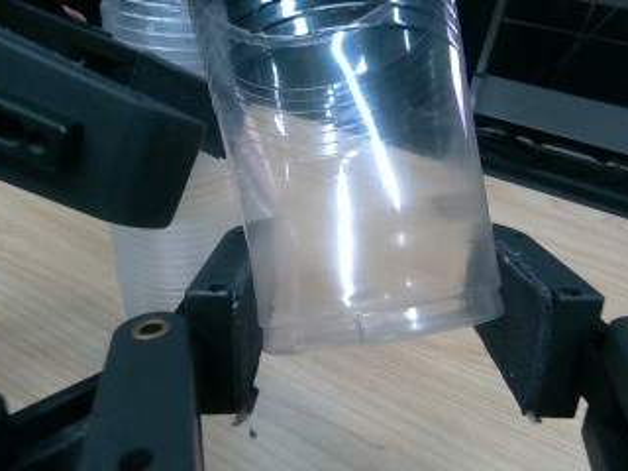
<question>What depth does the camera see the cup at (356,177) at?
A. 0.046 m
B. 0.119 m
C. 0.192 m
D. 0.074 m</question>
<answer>D</answer>
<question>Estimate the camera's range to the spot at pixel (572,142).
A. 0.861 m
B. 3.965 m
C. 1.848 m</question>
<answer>C</answer>
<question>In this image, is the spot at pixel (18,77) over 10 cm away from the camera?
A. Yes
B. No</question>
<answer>B</answer>
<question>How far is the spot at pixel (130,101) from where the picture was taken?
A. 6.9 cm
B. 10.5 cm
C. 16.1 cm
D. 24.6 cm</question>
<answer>A</answer>
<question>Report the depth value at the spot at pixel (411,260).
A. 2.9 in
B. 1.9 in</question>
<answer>A</answer>
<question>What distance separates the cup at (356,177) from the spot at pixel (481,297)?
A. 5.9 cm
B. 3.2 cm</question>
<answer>B</answer>
